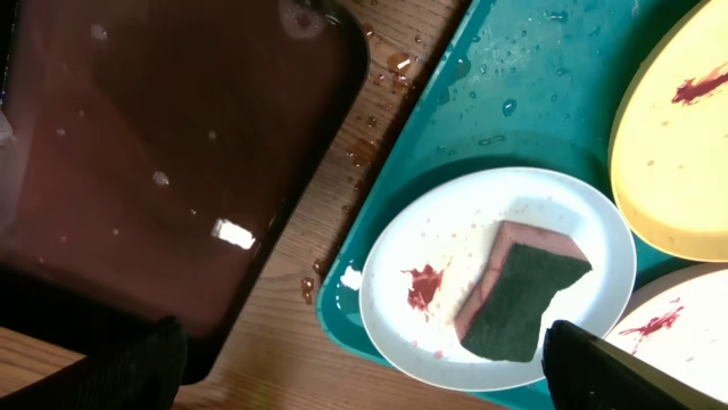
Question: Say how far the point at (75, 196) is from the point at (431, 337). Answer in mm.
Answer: 275 millimetres

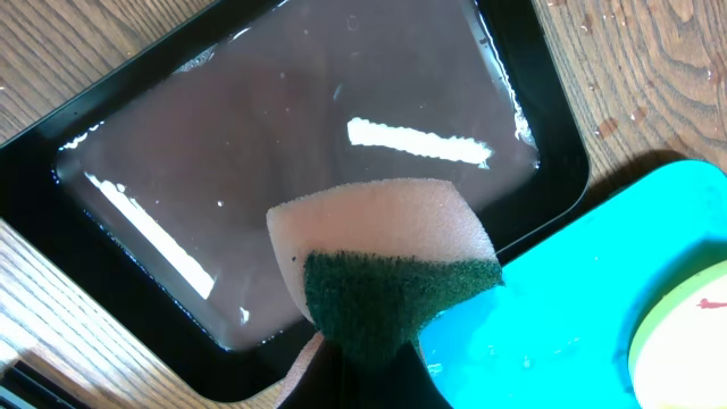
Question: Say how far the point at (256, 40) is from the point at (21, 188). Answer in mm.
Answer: 143 millimetres

